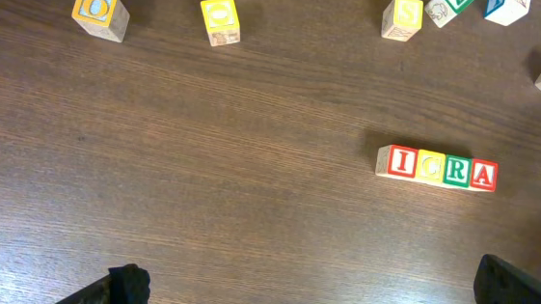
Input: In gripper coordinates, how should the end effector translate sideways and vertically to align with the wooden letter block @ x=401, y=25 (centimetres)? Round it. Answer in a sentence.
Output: The alignment correction needed for the wooden letter block @ x=401, y=25 in the gripper's own frame is 10 centimetres right and 6 centimetres up.
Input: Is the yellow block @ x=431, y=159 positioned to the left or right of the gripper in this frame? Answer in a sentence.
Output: To grasp the yellow block @ x=431, y=159, the jaws have to slide right.
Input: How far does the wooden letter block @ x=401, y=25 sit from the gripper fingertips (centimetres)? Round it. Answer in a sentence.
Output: From the fingertips, the distance to the wooden letter block @ x=401, y=25 comes to 30 centimetres.
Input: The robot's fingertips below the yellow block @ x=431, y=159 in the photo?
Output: Yes.
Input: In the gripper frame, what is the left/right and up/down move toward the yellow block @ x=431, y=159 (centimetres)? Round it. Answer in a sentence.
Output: In the end effector's frame, pointing the fingers straight at the yellow block @ x=431, y=159 calls for a shift of 13 centimetres right and 6 centimetres down.
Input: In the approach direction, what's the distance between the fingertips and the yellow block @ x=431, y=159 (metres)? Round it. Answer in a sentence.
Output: The remaining forward travel before the fingers are even with the yellow block @ x=431, y=159 is 0.22 metres.
